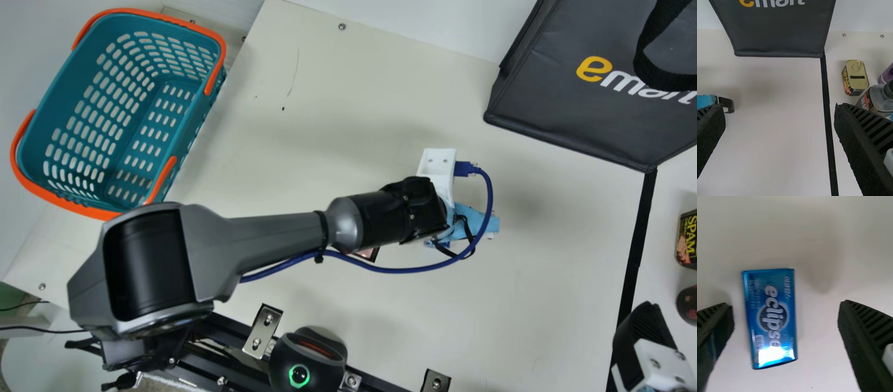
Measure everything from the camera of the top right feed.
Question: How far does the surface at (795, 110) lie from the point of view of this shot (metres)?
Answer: The surface at (795, 110) sits about 0.465 m away.

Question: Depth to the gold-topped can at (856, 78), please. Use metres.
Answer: Looks like 0.469 m.

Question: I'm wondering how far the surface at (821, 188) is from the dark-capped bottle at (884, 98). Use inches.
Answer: Around 10.0 in, point to point.

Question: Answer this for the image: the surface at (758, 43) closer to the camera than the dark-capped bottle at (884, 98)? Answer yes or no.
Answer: no

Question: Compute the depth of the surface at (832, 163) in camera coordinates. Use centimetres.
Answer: Close to 40.8 cm.

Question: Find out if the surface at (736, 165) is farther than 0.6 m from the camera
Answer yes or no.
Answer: no

